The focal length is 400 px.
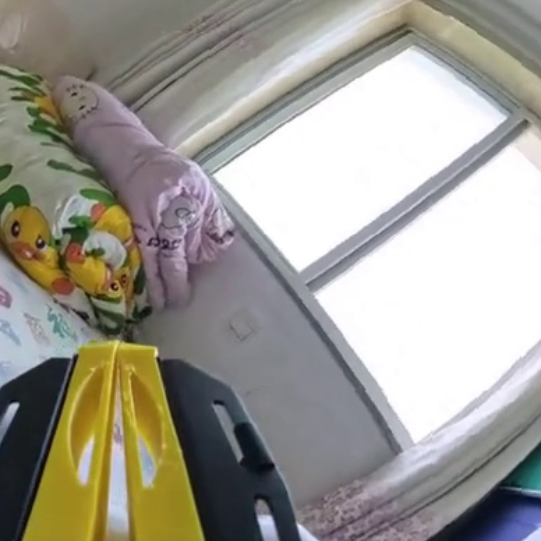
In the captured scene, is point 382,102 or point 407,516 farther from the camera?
point 382,102

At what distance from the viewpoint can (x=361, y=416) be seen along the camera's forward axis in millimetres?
1221

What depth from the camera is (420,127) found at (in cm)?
195.4

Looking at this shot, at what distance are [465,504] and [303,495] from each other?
0.495m

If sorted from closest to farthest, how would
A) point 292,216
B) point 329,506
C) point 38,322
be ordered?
point 38,322 → point 329,506 → point 292,216

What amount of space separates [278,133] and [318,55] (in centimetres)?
45.5

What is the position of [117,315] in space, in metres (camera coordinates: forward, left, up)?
(1.139, 0.459, -0.129)

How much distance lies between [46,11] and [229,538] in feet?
7.892

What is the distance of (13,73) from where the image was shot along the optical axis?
4.107ft

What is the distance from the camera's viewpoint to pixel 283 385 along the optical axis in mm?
1278

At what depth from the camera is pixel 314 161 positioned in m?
1.960

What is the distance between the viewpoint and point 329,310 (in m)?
1.653

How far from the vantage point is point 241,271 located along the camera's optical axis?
1442 mm

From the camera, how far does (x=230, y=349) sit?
53.00 inches

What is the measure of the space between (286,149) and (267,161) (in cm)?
11.5

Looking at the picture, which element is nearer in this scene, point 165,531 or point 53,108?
point 165,531

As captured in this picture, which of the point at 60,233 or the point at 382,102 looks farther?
the point at 382,102

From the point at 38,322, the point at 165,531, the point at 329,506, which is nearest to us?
the point at 165,531

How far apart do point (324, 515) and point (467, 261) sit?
1213 millimetres

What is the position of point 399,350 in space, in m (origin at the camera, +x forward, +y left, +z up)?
(1.553, -0.516, -0.285)

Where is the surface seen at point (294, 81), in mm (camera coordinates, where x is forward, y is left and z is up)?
(2015, -174, 960)

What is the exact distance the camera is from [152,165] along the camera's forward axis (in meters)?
1.069
